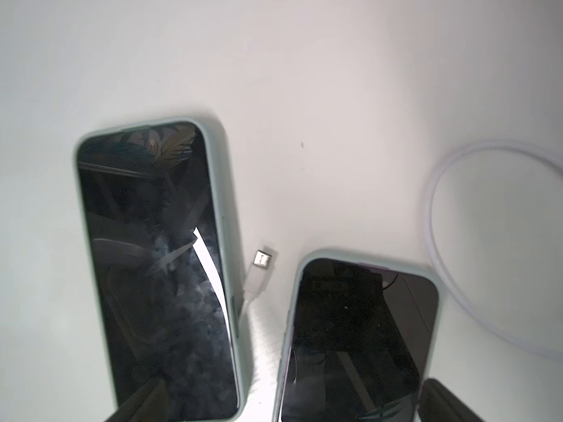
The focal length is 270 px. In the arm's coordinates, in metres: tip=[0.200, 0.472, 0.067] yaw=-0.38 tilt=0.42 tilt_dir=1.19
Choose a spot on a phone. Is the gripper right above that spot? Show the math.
Phone: at (148, 172)
Where the gripper would land: (293, 338)
Offset right in the picture ≈ -0.073 m
Offset up in the picture ≈ 0.078 m
Picture right, in the arm's axes = (cos(yaw), sin(yaw)) = (cos(-0.38), sin(-0.38)) = (0.929, -0.371)
Picture up, in the arm's axes = (-sin(yaw), cos(yaw)) = (0.371, 0.929)
Move = offset right * picture right + offset up * picture up = -0.073 * (0.929, -0.371) + 0.078 * (0.371, 0.929) = (-0.039, 0.100) m
Goal = tip + move = (0.200, 0.472) + (-0.039, 0.100) = (0.161, 0.572) m
Distance to move = sqrt((-0.039)^2 + 0.100^2) = 0.107 m
Lined up (within 0.02 m)? 0.107 >= 0.02, so no
